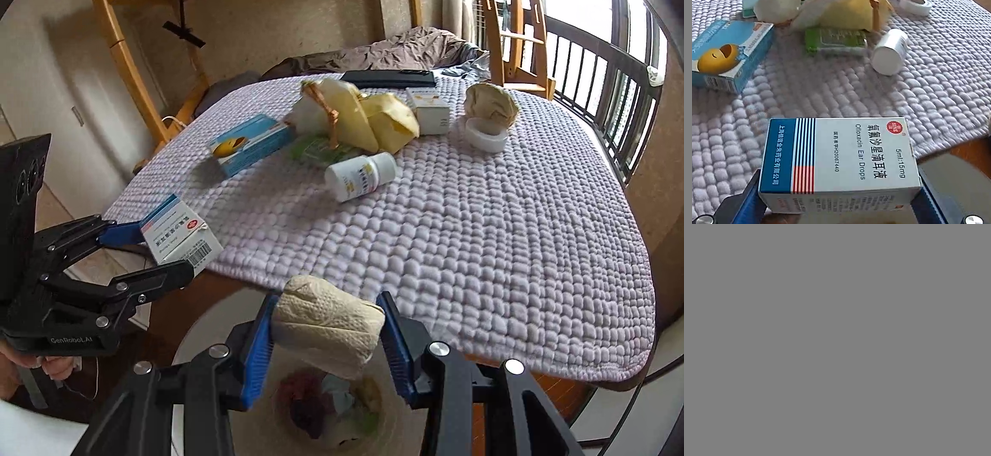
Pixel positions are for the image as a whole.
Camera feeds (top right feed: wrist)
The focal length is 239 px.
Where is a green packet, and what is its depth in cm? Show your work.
Pixel: (833, 40)
Edges: (804, 39), (867, 42)
Size in the image = √((867 - 804)² + (42 - 39)²) = 63 px
Actual size ≈ 6.2 cm
Depth = focal length · actual size / size in the image = 239 · 6.2 / 63 = 23.5 cm
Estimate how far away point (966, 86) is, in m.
0.228
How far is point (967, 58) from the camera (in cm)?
26.1
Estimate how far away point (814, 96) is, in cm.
19.9
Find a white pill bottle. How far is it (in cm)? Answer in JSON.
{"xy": [890, 51], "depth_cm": 20.3}
